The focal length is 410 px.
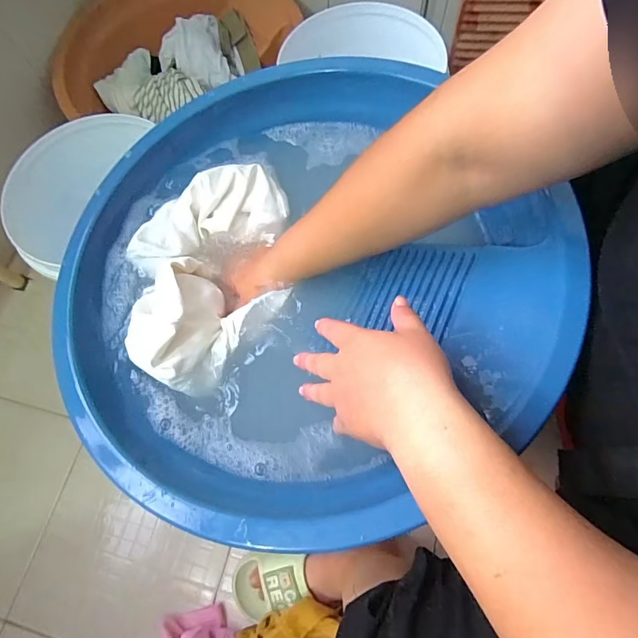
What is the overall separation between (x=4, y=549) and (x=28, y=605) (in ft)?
0.30

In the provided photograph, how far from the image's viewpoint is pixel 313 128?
50.7 centimetres

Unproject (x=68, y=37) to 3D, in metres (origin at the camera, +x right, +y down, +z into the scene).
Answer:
(-0.517, -0.581, 0.850)

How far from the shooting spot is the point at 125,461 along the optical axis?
0.34 m

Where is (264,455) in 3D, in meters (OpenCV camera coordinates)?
(-0.051, 0.128, 0.384)

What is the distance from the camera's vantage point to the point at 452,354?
0.35 metres

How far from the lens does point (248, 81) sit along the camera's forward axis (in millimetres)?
477

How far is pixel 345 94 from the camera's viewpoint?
476mm

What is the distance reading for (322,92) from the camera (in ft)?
1.58

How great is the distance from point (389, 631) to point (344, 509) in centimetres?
7.7

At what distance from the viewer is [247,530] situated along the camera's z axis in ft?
1.01

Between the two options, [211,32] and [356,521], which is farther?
[211,32]

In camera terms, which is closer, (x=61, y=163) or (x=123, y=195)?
(x=123, y=195)

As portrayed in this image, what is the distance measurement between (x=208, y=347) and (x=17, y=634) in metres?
0.59

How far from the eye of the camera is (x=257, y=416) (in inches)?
15.77

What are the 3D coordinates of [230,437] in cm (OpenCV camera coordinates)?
(-8.4, 11.3, 39.3)

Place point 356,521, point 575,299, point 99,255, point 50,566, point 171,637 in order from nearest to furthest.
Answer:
point 356,521 < point 575,299 < point 99,255 < point 171,637 < point 50,566

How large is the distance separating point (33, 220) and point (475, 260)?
556 millimetres

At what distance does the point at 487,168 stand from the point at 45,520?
80.6 cm

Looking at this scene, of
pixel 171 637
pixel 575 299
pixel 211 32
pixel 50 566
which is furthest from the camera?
pixel 211 32

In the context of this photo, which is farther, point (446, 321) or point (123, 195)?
point (123, 195)

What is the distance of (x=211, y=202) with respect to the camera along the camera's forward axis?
47.4 cm

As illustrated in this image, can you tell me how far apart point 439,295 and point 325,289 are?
117 mm
